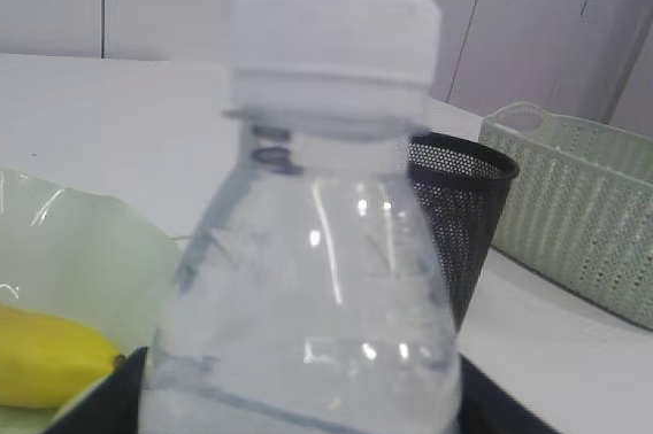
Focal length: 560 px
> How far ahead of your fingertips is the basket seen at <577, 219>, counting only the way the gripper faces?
26.6 centimetres
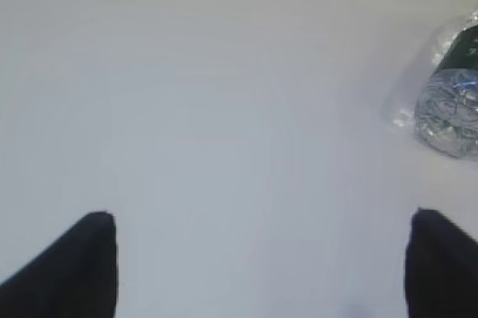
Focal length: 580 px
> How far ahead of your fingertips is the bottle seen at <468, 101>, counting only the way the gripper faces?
24.8 centimetres
